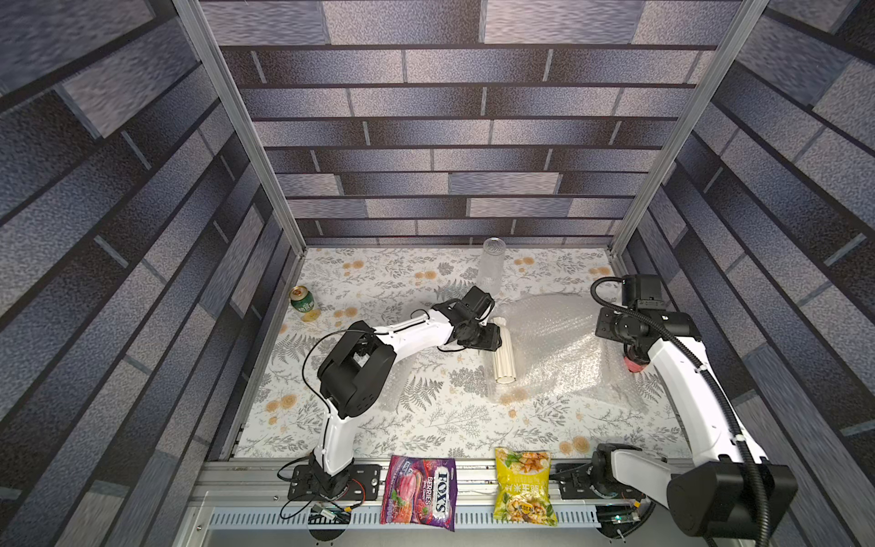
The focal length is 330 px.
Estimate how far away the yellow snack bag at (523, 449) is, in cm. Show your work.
Real size ≈ 12.9 cm
Edge pixels: (495, 447), (551, 451)
Size in the image = √((551 - 495)² + (451 - 447)²) = 56 px
Depth = focal length · real size / size in the image = 330 · 12.9 / 56 = 76.0 cm
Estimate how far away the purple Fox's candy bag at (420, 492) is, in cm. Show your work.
Real size ≈ 16.4 cm
Edge pixels: (383, 488), (457, 495)
Size in the image = √((457 - 383)² + (495 - 488)²) = 74 px
Depth = focal length · real size / size in the image = 330 · 16.4 / 74 = 73.1 cm
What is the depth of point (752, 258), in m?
0.72
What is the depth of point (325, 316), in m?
1.05
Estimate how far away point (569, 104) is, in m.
0.89
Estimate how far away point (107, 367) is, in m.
0.55
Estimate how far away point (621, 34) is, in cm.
76.9
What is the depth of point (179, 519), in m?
0.70
